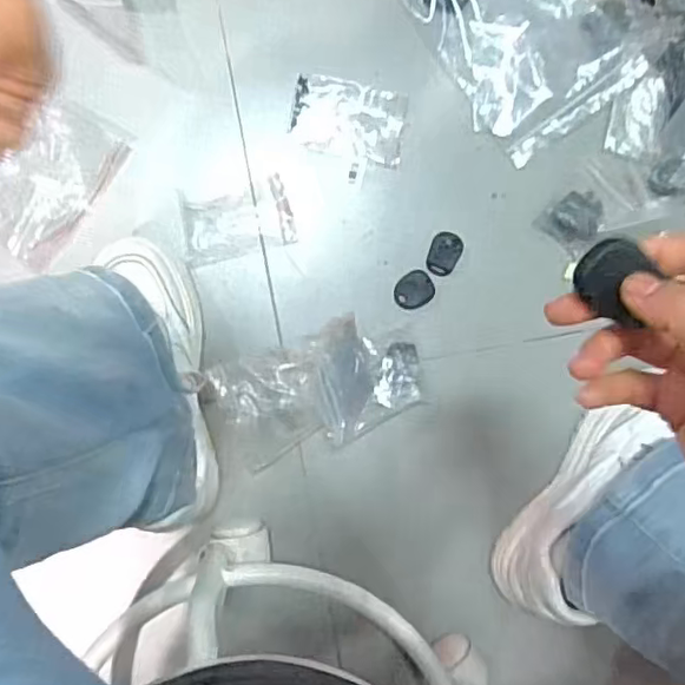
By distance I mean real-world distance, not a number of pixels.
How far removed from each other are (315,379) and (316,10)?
33.4 centimetres

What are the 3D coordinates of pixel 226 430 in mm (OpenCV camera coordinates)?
(-104, 79, 611)

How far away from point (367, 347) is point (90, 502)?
300 mm

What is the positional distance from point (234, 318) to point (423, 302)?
17.5 cm

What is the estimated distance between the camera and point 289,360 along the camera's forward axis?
23.63 inches

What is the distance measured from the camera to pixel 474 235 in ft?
2.087

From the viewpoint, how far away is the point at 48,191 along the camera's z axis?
1.920ft

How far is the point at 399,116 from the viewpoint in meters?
0.627

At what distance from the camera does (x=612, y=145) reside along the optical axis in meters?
0.637

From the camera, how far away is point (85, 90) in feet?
1.987

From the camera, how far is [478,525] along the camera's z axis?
65.6 centimetres

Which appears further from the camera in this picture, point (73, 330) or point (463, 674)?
point (463, 674)

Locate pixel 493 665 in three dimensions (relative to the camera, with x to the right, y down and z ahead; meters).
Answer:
(0.143, 0.306, 0.650)

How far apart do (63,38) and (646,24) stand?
1.695 ft

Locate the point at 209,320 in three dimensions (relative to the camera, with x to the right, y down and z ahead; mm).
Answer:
(-122, -21, 621)

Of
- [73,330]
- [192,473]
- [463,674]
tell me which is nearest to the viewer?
[73,330]

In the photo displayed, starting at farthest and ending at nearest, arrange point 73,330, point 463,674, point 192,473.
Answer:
point 463,674
point 192,473
point 73,330

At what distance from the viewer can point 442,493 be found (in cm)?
65.4

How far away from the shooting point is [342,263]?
629 mm

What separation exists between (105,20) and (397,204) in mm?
306

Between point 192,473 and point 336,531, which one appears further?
point 336,531

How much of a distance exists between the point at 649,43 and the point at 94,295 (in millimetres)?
517

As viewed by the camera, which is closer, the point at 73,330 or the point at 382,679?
the point at 73,330
